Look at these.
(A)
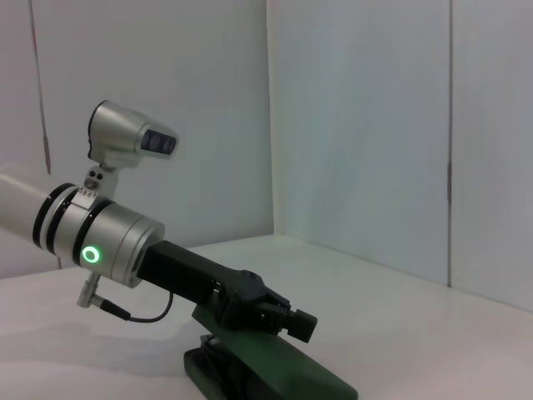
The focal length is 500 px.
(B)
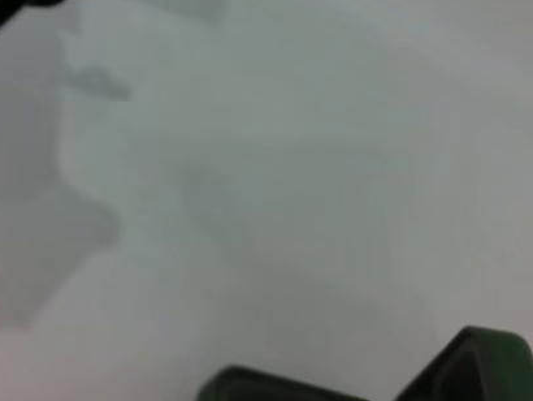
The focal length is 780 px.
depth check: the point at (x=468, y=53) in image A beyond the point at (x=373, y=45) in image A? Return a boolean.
false
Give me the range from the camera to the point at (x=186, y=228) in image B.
12.8 in
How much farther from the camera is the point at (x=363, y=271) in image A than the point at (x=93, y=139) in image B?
17.3 in
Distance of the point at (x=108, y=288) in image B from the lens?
11.6 in
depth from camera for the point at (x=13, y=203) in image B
11.5 in
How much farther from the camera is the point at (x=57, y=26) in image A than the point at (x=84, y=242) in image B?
17.5 in
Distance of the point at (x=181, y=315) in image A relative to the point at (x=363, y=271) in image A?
11.6 in
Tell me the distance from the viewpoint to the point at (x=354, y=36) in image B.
17.9 in
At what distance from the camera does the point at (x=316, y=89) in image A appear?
33.6 in
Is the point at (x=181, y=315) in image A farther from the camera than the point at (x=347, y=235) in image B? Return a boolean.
true
